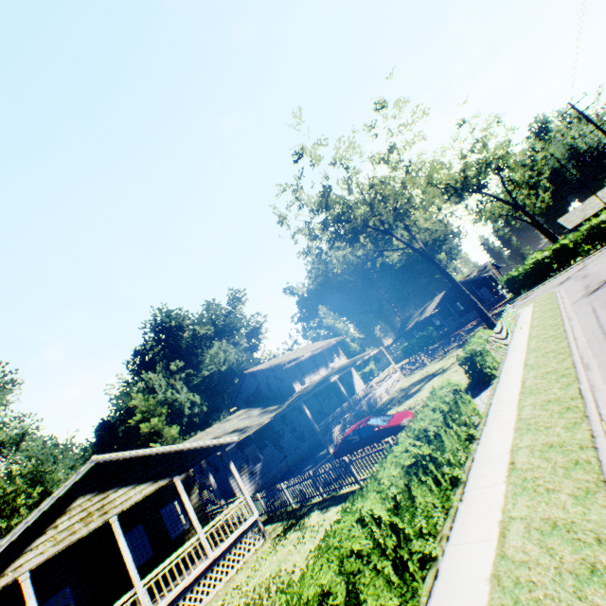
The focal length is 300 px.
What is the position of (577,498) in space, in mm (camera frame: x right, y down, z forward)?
(5001, 3567, 5527)

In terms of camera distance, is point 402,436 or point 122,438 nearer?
point 402,436

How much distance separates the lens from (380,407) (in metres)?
27.0

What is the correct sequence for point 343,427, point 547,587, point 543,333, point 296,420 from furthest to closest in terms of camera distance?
point 296,420 → point 343,427 → point 543,333 → point 547,587

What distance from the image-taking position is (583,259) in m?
33.5

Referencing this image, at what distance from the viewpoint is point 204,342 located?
48.2 metres

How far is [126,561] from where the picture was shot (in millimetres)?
10820

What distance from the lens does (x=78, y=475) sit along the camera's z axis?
10977mm

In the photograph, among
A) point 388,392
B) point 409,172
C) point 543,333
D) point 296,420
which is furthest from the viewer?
point 388,392

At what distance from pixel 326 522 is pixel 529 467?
7738 mm

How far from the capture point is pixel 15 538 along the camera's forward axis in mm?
9648

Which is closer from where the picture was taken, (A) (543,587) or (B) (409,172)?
(A) (543,587)

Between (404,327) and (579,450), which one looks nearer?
(579,450)

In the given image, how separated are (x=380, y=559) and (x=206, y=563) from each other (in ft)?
32.6

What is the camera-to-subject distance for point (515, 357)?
15.8 meters

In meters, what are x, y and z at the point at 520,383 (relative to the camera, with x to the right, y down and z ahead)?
(8.69, 3.24, 12.12)

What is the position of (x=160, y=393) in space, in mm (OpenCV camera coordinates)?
(-18871, 11975, 40125)

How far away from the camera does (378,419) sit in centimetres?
1545

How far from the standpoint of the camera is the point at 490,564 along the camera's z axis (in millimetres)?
5363

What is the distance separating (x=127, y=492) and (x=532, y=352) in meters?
19.0

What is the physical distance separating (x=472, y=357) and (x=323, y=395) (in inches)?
764

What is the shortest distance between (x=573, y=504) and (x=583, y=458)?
53.7 inches

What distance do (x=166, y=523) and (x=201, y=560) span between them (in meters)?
4.10
